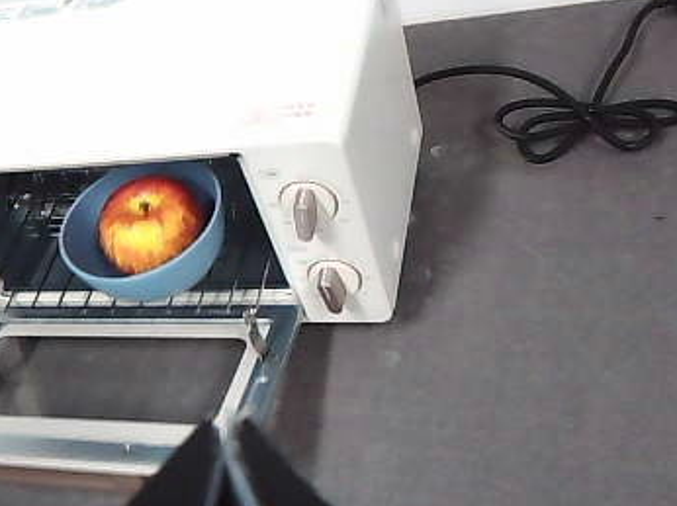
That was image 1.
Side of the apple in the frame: left.
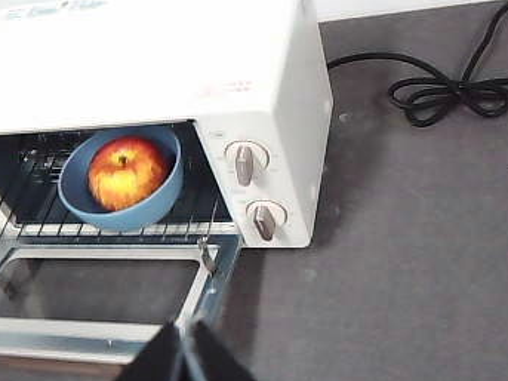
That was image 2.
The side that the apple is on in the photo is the left.
